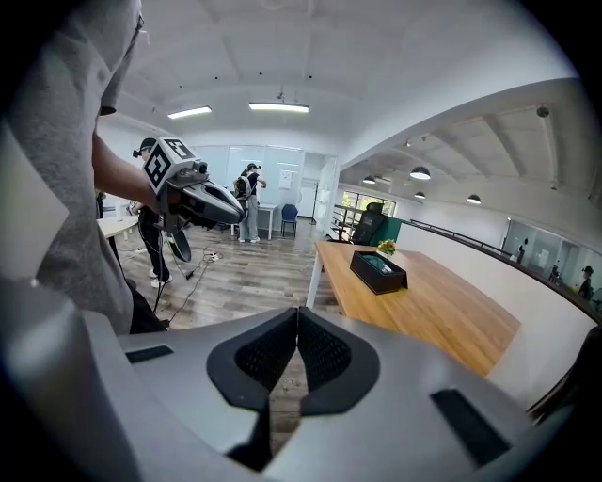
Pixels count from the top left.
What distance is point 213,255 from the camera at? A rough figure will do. 2.16 m.
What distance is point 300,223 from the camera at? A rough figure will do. 5.72 m.
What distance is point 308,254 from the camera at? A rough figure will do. 2.78 m.
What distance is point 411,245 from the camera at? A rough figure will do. 1.24 m.
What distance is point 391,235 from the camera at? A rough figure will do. 1.60 m.
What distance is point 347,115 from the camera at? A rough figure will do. 3.14 m.
